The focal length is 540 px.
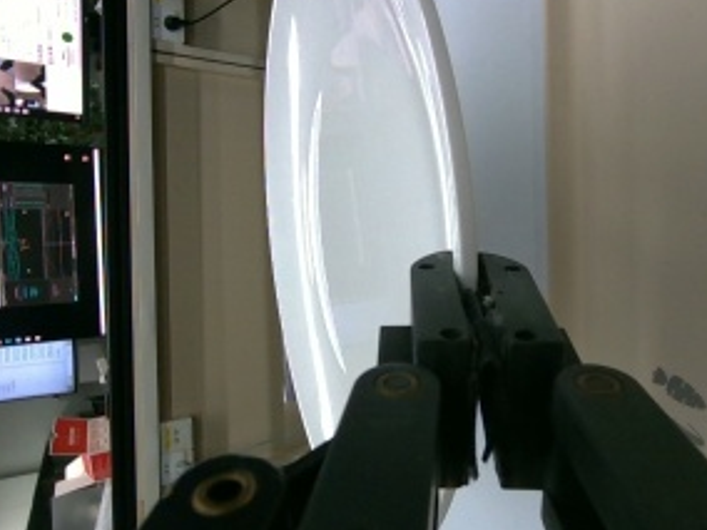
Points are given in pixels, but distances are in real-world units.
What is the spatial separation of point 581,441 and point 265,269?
159.7 cm

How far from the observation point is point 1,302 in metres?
1.690

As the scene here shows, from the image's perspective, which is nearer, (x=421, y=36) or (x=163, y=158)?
(x=421, y=36)

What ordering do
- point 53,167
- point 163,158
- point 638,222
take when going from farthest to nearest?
1. point 53,167
2. point 163,158
3. point 638,222

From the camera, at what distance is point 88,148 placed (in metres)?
1.760

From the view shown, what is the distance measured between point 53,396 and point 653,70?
4.554 metres

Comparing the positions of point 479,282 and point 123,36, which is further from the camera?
point 123,36

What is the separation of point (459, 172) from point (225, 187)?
1520 mm

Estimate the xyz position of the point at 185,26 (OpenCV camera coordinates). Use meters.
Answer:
(-0.436, -0.630, 1.479)

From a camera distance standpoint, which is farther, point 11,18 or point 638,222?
point 11,18

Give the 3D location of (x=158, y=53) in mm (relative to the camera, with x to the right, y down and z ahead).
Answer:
(-498, -548, 1462)

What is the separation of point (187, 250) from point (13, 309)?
0.592 m

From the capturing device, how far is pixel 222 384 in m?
1.582

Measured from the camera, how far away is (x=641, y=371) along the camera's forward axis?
0.609 feet

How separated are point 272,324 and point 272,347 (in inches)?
2.63

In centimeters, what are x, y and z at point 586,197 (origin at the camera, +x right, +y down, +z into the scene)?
(9.4, -2.7, 20.8)

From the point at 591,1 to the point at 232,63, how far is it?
4.853 ft

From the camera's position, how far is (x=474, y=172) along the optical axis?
0.276 metres

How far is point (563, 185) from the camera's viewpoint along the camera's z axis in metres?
0.215

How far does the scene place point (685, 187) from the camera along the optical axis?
0.169 metres

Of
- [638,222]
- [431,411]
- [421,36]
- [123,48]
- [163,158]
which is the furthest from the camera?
[163,158]

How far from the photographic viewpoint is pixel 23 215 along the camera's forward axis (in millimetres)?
1695

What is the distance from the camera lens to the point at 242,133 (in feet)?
5.187
